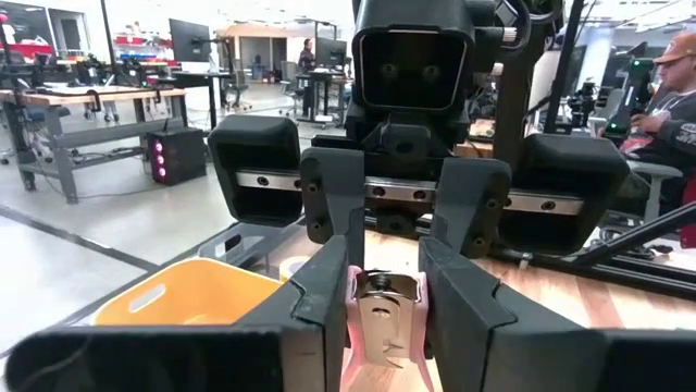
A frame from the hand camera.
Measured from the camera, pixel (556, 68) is 150.6 cm away.
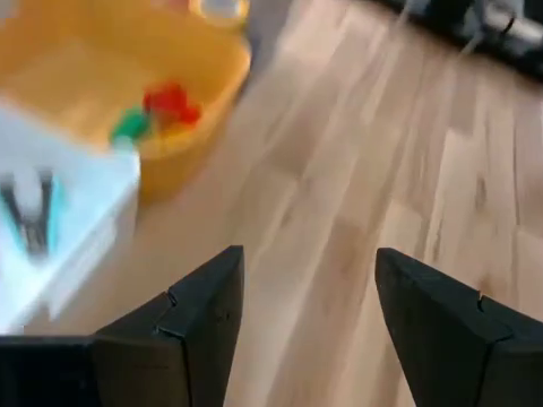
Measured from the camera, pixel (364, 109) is 42.2 cm away.
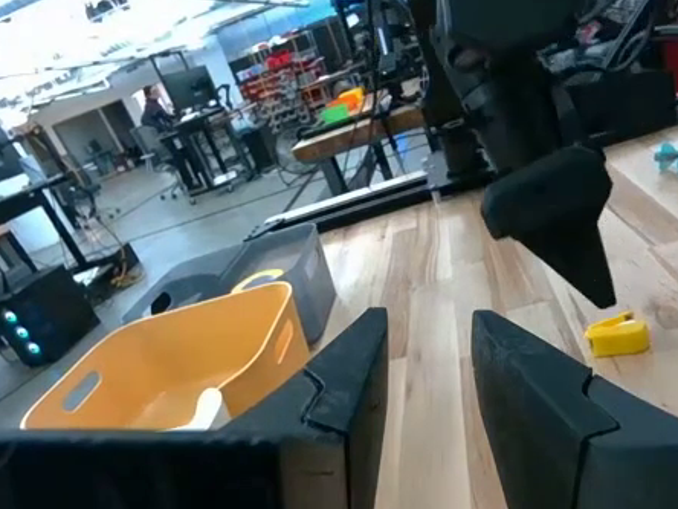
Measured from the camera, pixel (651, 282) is 37.2 cm away.
